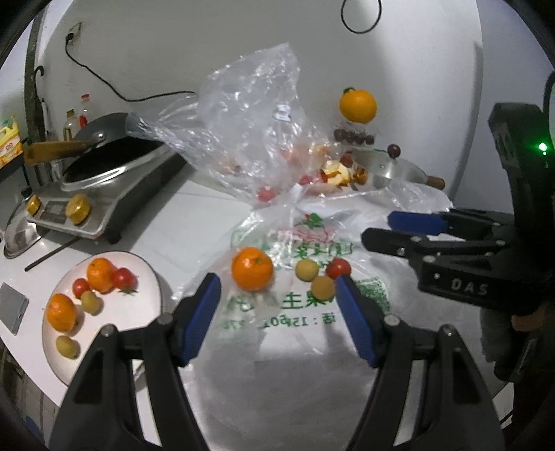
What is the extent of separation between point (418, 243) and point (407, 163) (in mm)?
355

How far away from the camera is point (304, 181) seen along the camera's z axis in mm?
359

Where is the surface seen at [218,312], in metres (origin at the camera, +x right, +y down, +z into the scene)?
(-0.057, 0.086, 0.191)

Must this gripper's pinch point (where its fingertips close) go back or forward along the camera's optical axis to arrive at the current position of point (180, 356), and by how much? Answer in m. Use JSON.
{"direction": "back", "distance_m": 0.071}

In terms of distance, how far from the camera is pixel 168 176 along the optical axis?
1.318 ft

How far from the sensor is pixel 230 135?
308mm

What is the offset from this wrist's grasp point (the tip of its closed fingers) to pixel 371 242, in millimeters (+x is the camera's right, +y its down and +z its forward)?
(71, -21, 17)

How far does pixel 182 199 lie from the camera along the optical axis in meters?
0.367

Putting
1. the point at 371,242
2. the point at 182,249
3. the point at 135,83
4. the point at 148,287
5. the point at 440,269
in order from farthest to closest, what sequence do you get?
the point at 135,83
the point at 182,249
the point at 148,287
the point at 371,242
the point at 440,269

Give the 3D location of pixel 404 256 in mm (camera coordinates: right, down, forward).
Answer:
(83, 21, 119)

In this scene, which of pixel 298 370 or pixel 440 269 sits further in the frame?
pixel 298 370

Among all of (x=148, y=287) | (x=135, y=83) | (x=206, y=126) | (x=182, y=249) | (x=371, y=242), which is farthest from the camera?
(x=135, y=83)

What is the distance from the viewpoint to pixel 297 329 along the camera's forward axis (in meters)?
0.183

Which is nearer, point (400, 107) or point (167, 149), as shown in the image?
point (167, 149)

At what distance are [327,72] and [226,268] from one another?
57.9cm

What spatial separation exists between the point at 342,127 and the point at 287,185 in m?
0.284

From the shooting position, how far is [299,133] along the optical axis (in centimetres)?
33.9

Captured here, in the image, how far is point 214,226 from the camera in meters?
0.307

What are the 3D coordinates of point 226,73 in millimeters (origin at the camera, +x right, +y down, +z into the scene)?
(-71, -212, 240)

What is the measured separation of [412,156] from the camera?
2.028ft

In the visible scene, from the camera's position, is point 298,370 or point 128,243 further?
point 128,243

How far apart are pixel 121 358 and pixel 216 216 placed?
0.283 meters

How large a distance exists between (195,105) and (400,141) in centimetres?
62.9

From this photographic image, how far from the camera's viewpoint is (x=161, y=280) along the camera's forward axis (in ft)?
0.722

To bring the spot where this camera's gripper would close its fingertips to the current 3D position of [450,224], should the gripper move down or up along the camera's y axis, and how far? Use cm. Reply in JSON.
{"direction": "up", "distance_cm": 3.4}

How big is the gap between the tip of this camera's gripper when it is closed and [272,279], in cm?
10.6

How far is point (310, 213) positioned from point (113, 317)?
0.265 meters
